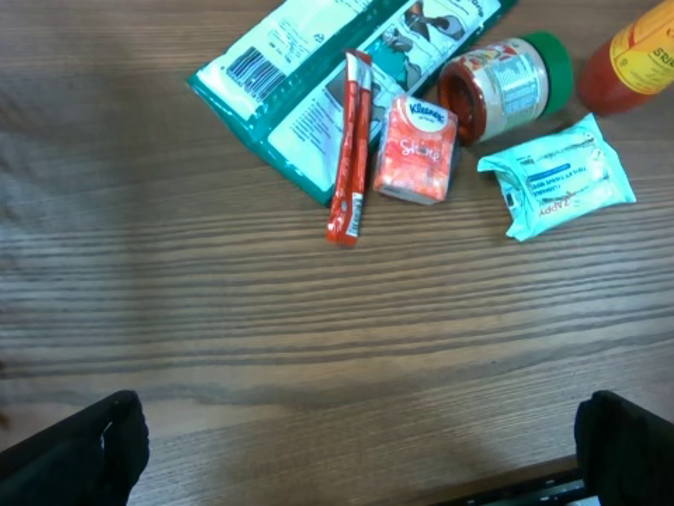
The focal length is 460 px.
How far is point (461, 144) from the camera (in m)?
0.385
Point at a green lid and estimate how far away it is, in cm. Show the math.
Location: (545, 42)
Edge pixels: (540, 32), (562, 107)
Apparent size = sqrt((562 - 540)^2 + (107 - 32)^2) = 78 px
Physical size: about 5.8 cm
Depth = focal length * physical size / apparent size = 460 * 5.8 / 78 = 34.2 cm
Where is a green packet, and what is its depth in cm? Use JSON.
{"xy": [271, 85], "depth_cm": 34.5}
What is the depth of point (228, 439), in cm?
32.0
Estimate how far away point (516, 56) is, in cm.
33.0
